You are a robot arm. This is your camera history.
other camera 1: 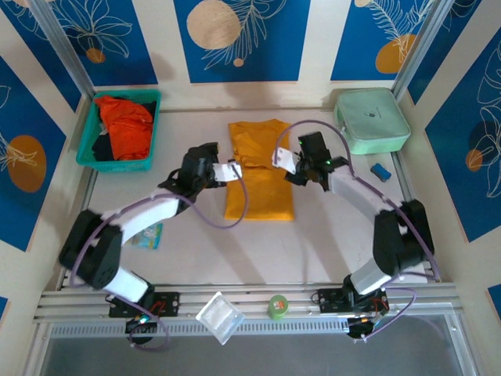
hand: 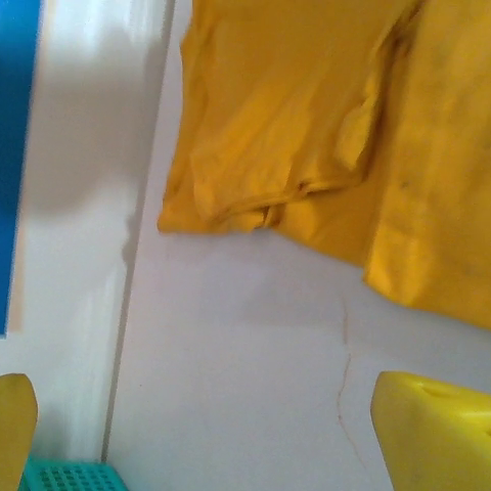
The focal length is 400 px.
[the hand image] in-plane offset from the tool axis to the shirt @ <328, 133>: right by 0.08 metres, up by 0.03 metres
